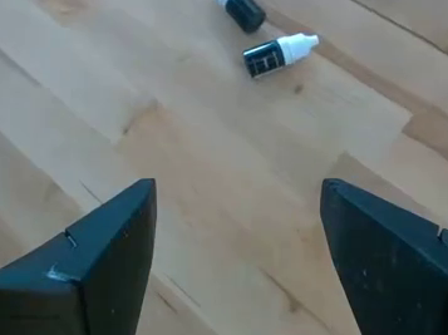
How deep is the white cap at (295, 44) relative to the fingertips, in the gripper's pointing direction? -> 0.164 meters.
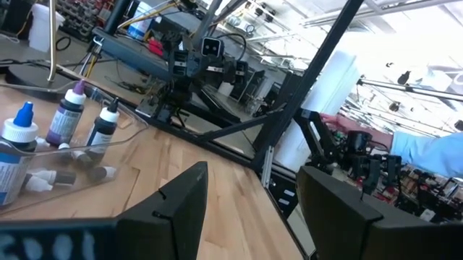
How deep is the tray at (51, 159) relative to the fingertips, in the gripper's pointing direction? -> 0.154 meters.
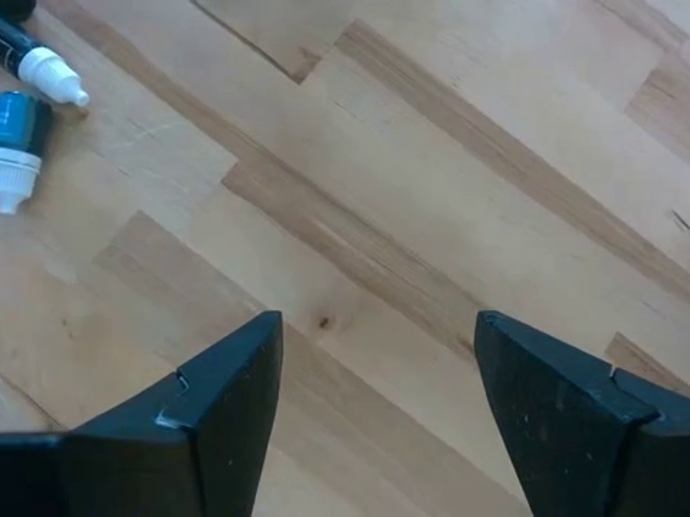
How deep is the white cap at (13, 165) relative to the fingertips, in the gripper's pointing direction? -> 0.089 meters.
